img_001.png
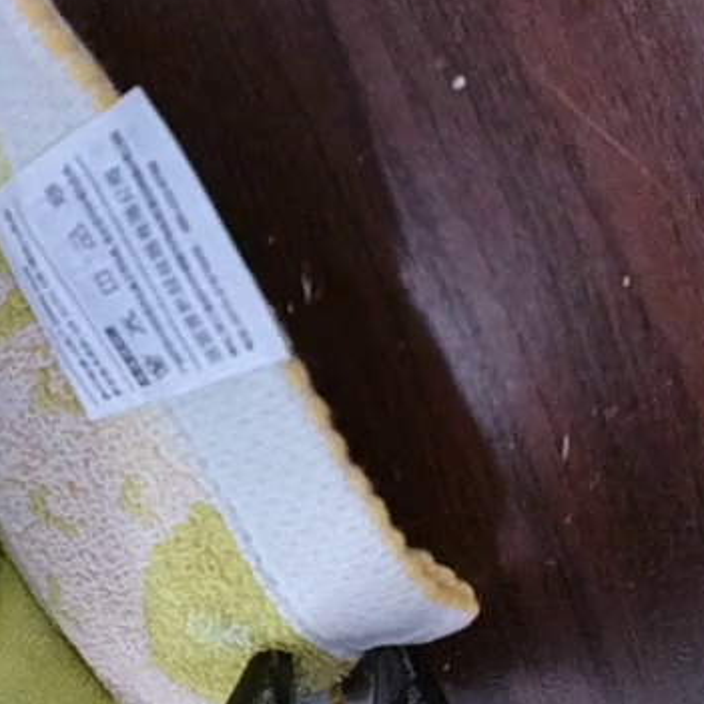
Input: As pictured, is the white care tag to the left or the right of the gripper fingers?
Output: Left
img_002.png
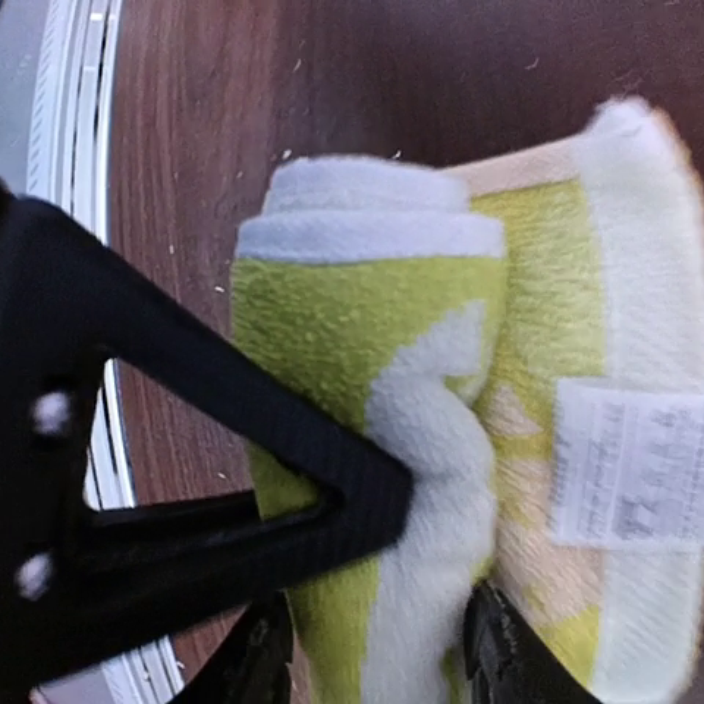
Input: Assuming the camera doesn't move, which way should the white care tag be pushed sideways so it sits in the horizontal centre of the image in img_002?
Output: Left
